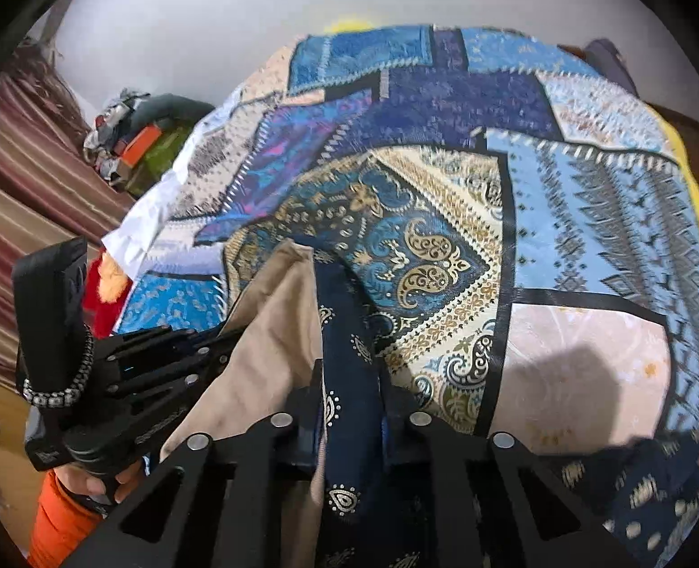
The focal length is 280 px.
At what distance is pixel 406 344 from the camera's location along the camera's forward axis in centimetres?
13.4

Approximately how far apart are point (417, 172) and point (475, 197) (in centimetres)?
4.0

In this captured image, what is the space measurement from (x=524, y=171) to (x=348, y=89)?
0.330 meters

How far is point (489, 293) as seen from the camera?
0.121 meters

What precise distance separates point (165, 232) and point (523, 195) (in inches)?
20.71

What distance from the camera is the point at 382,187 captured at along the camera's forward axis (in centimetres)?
16.2

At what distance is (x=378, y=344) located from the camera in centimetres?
14.0

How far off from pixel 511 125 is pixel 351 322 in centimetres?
19.9

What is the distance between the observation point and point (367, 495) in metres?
0.059

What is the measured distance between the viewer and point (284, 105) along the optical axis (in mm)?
392

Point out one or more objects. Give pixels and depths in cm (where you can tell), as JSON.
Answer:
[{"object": "striped curtain", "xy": [31, 179]}, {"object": "bedspread", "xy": [548, 215], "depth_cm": 11.8}, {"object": "orange sleeve", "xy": [58, 530]}]

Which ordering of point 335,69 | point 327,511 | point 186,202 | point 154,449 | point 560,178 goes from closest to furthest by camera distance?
point 327,511
point 154,449
point 560,178
point 335,69
point 186,202

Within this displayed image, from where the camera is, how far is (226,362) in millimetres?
150

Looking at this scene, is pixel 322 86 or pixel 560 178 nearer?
pixel 560 178

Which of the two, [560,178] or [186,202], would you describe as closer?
[560,178]

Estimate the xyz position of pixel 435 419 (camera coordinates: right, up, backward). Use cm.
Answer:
(2.6, -4.1, -7.4)

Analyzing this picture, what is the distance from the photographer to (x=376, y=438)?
2.86 inches

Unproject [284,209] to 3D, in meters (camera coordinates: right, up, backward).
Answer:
(-0.051, 0.058, -0.205)
